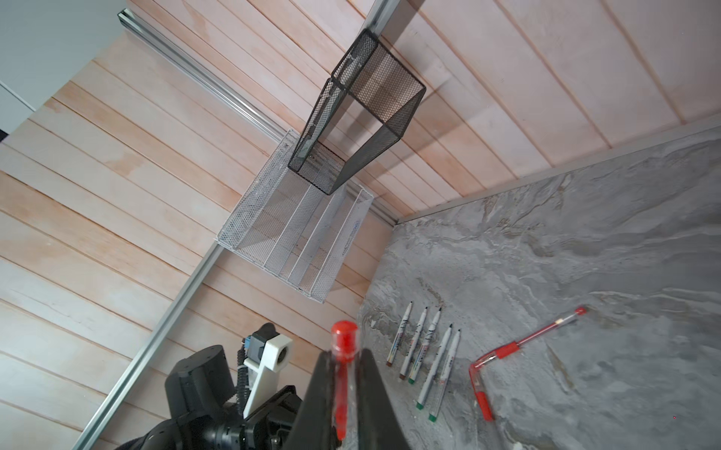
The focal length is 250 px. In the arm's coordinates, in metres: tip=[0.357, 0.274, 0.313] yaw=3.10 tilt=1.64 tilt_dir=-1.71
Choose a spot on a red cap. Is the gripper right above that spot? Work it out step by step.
Red cap: at (344, 332)
Going straight down, the gripper lands: below the picture
Error right in the picture ≈ 0.011 m
Error up in the picture ≈ 0.001 m
Picture right, in the arm's axes = (cos(yaw), sin(yaw)) = (cos(3.10), sin(3.10)) = (-0.999, 0.042)
Picture up, in the arm's axes = (-sin(yaw), cos(yaw)) = (-0.042, -0.999)
Move = error right × picture right + error up × picture up = 0.011 × (-0.999, 0.042) + 0.001 × (-0.042, -0.999) = (-0.011, -0.001) m
Target = tip + move = (0.357, 0.274) + (-0.011, -0.001) = (0.346, 0.273) m
Distance to move = √((-0.011)² + (-0.001)²) = 0.011 m
Lined up (within 0.02 m)? 0.011 < 0.02, so yes
